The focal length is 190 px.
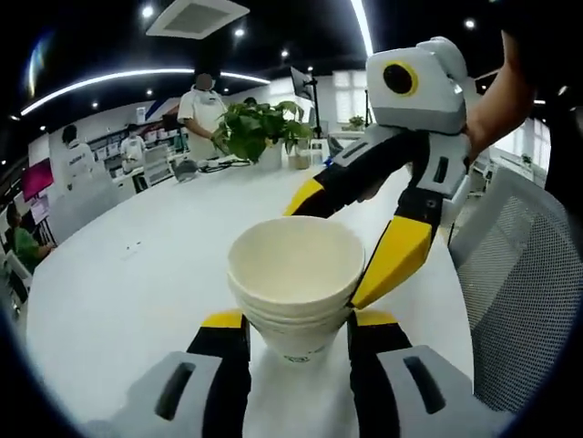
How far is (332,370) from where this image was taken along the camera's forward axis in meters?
0.131

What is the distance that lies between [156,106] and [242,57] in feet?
9.900

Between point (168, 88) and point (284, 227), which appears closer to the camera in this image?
point (284, 227)

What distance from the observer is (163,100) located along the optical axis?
4002 mm

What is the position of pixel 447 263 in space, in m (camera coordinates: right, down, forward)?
(0.235, 0.069, 0.225)

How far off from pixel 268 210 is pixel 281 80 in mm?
6032

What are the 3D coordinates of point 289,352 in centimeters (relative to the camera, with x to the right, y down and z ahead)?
(-0.4, 8.6, 10.2)

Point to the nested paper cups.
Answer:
[296,292]

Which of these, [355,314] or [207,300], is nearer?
[355,314]

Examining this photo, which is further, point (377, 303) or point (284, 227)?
point (377, 303)

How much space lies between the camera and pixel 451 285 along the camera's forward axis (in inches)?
7.41

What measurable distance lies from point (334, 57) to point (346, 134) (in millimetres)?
2555

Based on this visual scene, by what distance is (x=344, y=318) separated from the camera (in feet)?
0.286

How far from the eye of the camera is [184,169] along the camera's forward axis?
2.567 feet

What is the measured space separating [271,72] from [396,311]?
608.4 centimetres

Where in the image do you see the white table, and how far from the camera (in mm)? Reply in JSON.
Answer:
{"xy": [137, 265], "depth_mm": 266}

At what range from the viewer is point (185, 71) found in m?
2.738

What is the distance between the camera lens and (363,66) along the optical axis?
384.3cm

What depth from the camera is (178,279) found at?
0.794 feet
